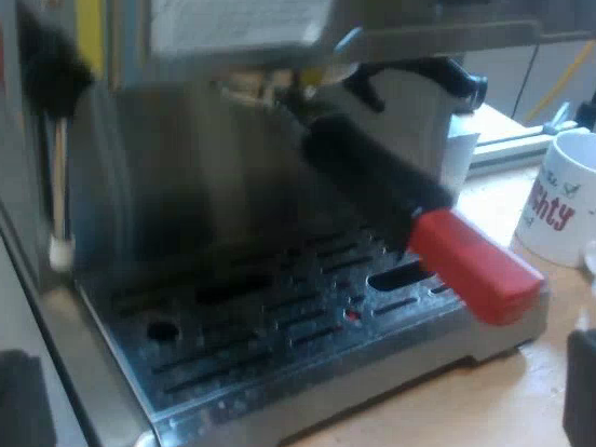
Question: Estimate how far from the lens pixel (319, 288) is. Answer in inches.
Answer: About 16.3 inches

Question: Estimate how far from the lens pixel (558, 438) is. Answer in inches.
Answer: About 16.4 inches

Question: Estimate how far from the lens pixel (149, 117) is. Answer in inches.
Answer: About 13.9 inches

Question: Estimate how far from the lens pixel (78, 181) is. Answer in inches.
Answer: About 13.8 inches

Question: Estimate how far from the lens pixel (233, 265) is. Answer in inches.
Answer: About 16.6 inches

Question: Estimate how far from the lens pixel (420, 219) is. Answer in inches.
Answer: About 9.4 inches

